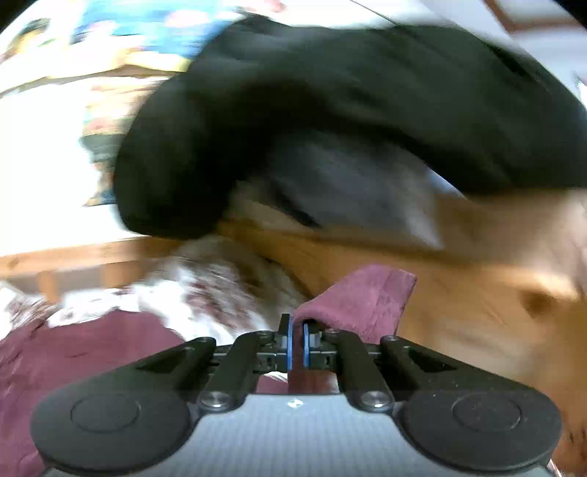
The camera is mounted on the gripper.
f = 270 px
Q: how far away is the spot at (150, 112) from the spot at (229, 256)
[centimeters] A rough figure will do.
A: Estimated: 28 centimeters.
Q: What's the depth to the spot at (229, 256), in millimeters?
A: The depth is 477 millimeters.
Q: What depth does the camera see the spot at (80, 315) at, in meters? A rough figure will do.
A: The camera is 0.41 meters from the spot at (80, 315).
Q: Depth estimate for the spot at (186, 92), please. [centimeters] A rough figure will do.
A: Close to 31 centimeters.
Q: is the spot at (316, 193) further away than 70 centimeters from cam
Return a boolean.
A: False
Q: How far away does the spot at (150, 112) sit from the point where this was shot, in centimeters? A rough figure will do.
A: Maybe 31 centimeters.
